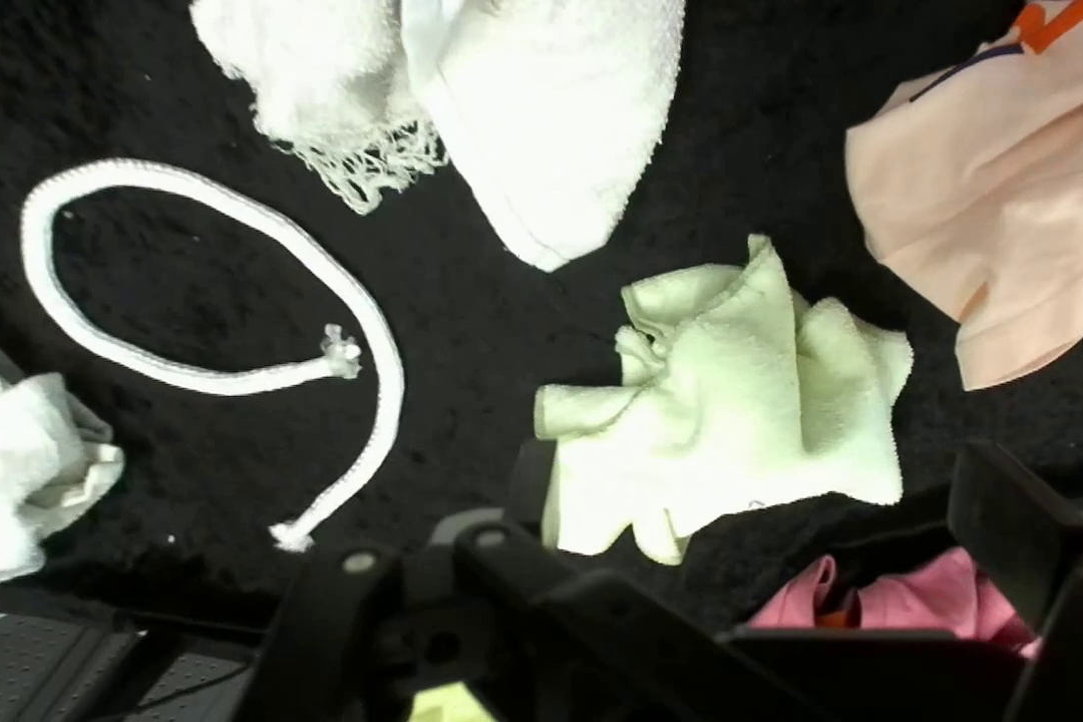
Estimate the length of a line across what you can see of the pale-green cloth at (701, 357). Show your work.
Real size ~ 12.7 cm
Opposite edges: (676, 271), (746, 512)
Size in the image = sqrt((746 - 676)**2 + (512 - 271)**2) = 251 px
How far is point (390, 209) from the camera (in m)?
0.39
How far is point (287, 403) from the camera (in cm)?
45.2
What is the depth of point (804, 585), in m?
0.43
